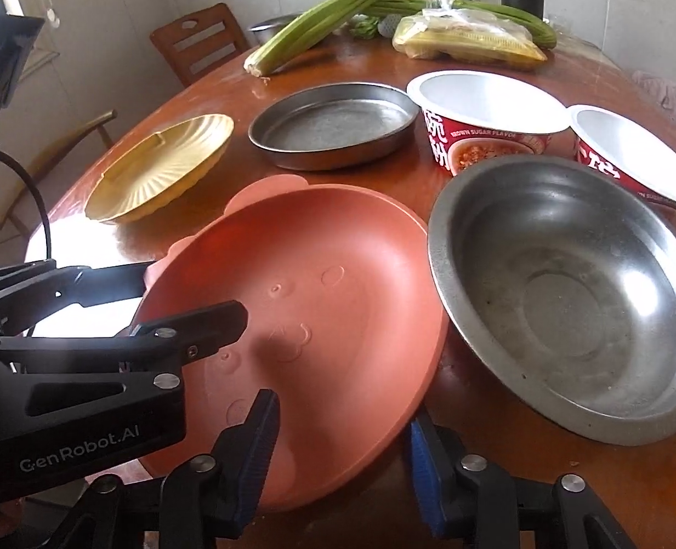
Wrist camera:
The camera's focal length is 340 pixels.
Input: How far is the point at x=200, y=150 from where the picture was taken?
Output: 11.0 in
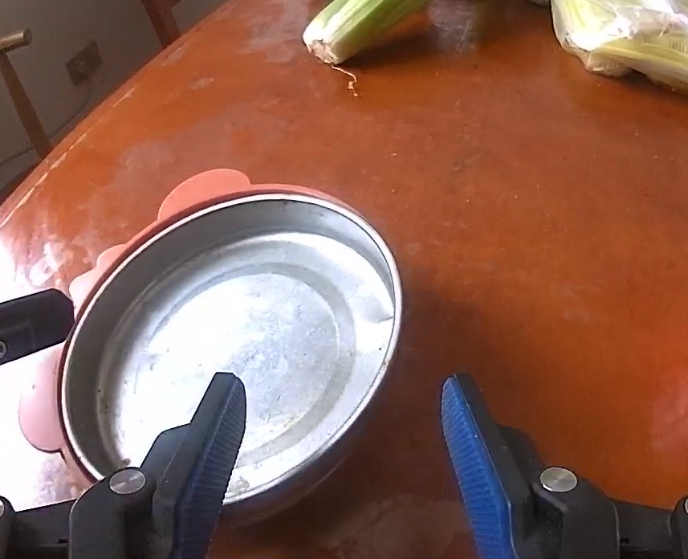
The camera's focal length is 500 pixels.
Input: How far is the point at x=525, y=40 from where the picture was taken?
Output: 15.4 in
